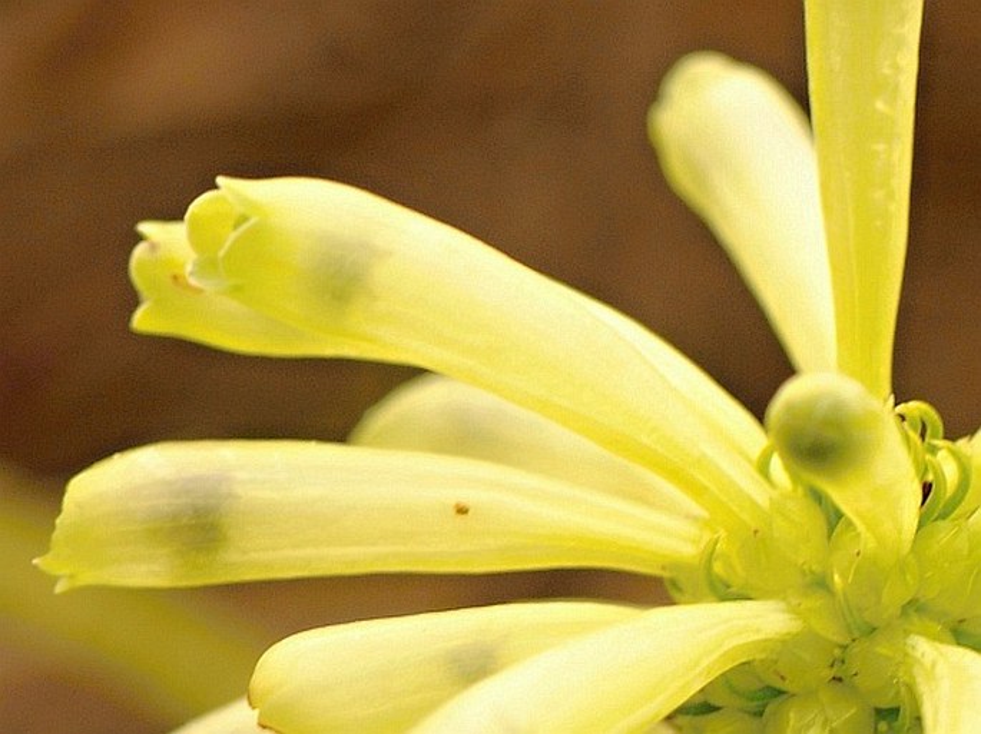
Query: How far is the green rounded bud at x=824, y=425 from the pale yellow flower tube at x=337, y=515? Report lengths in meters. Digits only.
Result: 0.027
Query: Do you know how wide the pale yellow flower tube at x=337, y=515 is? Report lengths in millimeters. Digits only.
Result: 5
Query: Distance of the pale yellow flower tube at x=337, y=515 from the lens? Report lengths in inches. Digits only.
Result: 4.8
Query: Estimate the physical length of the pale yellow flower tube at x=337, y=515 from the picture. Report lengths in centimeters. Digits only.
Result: 2.8
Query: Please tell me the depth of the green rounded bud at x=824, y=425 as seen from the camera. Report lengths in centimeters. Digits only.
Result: 10.2
